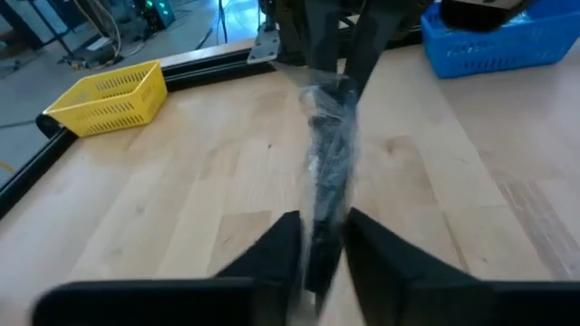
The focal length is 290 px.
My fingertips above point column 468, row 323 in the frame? Yes.
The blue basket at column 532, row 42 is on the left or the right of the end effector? That's right.
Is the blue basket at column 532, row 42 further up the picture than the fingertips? Yes.
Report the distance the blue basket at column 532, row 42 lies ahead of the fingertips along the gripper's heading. Roughly 9.4 inches ahead of the tips.
